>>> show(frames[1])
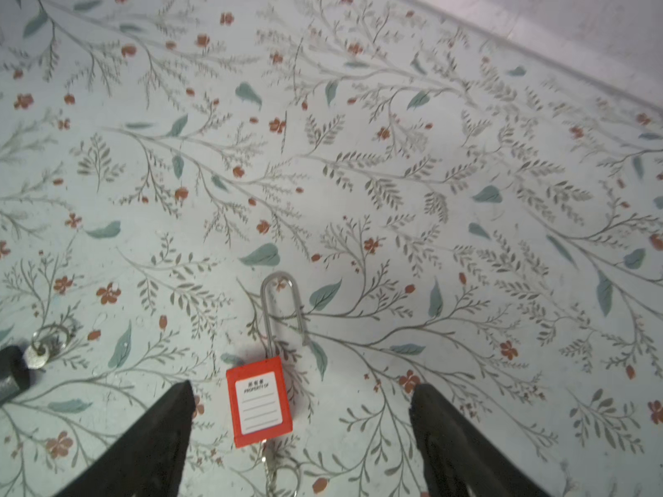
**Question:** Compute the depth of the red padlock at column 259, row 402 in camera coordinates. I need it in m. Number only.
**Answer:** 0.19

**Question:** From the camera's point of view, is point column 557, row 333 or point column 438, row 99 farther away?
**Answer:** point column 438, row 99

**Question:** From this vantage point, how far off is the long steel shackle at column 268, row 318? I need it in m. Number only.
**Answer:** 0.21

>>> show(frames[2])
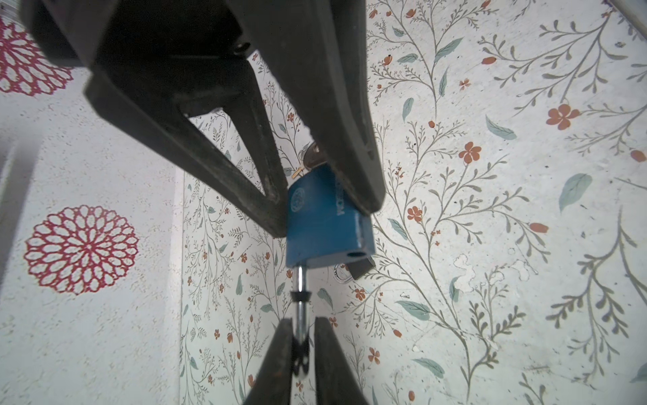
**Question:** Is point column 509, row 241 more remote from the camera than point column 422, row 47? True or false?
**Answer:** False

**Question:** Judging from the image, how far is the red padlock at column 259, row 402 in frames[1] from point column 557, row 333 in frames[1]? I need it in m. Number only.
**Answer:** 0.26

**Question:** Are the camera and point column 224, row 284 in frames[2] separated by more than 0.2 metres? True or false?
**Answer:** True

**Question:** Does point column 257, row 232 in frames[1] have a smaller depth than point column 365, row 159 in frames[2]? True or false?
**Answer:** False

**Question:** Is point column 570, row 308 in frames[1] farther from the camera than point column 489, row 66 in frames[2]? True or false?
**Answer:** True

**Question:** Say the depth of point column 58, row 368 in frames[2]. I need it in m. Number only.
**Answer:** 0.38

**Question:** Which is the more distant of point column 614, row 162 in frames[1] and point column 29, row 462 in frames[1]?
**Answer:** point column 614, row 162 in frames[1]

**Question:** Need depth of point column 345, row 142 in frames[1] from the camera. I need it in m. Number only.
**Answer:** 0.28

